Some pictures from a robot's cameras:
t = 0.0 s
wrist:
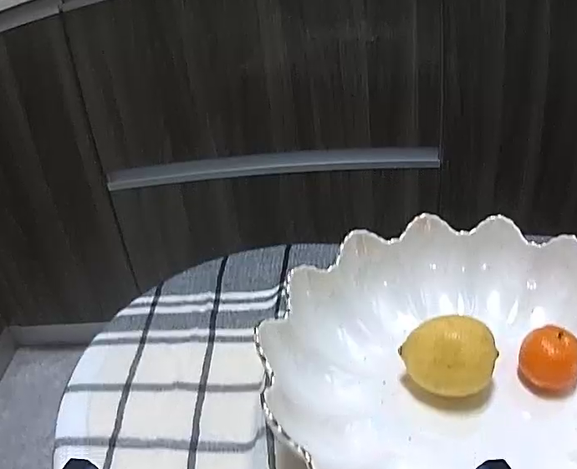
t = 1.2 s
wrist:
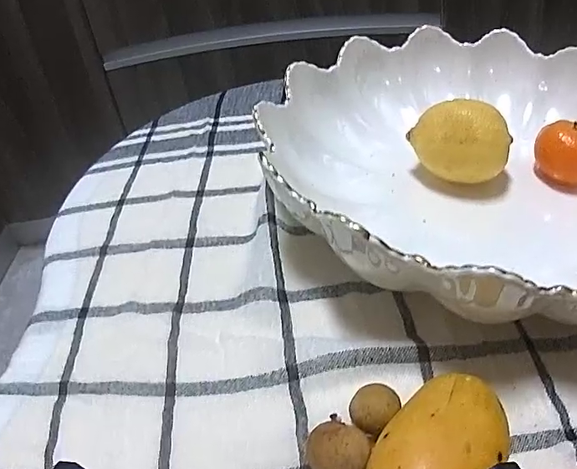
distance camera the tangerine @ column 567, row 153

Approx. 294 mm

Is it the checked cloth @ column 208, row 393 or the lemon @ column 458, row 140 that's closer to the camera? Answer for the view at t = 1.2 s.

The checked cloth

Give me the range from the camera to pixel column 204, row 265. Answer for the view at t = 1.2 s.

Approx. 301 mm

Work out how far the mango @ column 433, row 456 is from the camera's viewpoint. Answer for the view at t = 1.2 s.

Approx. 160 mm

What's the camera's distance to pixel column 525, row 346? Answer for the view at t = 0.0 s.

Approx. 322 mm

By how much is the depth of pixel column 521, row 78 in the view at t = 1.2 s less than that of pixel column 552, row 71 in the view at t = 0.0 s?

375 mm

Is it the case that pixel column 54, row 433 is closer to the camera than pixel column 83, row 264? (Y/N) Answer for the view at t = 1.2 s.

Y

